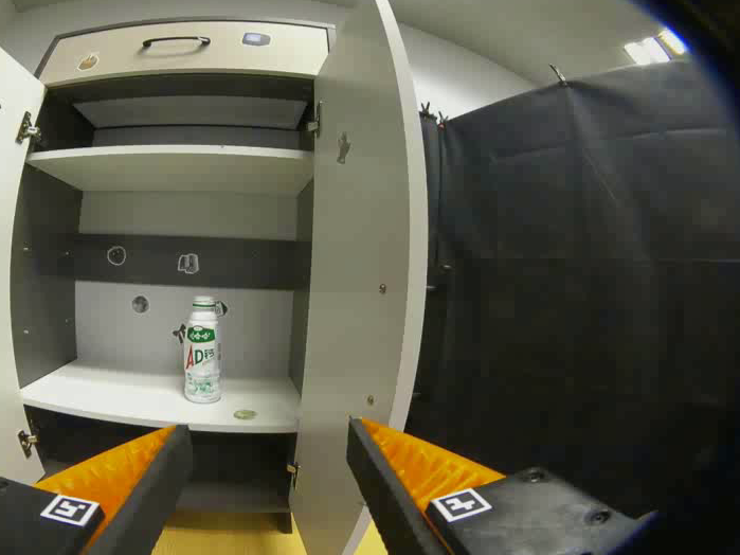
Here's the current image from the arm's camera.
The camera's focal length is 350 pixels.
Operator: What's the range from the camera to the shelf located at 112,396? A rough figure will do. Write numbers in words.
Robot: four hundred twenty millimetres
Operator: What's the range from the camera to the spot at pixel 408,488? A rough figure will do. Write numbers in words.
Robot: ninety-one millimetres
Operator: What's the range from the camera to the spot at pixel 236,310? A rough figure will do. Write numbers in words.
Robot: seven hundred nine millimetres
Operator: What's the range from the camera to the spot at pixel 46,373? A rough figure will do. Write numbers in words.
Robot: three hundred ninety-one millimetres
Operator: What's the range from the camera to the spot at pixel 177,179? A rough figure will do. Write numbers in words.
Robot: five hundred forty millimetres
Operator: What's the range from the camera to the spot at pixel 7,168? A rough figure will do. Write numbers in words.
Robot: two hundred thirty-six millimetres
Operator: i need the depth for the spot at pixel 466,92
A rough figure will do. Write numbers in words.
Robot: one thousand six hundred thirty millimetres
